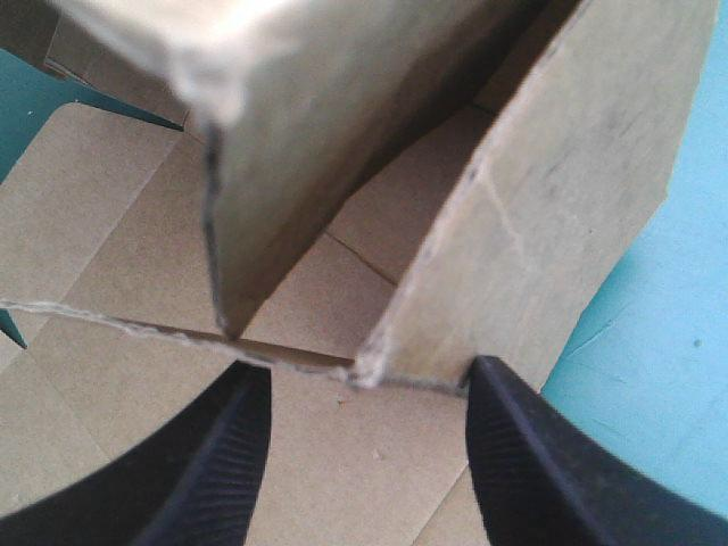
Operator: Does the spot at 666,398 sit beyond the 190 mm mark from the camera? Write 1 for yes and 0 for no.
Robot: 1
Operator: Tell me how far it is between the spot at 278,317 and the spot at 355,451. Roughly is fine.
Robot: 84 mm.
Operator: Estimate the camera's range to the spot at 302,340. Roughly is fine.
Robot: 305 mm.
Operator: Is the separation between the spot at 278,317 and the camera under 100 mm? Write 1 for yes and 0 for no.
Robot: 0
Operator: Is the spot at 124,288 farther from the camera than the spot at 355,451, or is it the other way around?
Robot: The spot at 124,288.
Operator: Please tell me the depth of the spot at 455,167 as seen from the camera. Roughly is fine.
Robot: 301 mm.
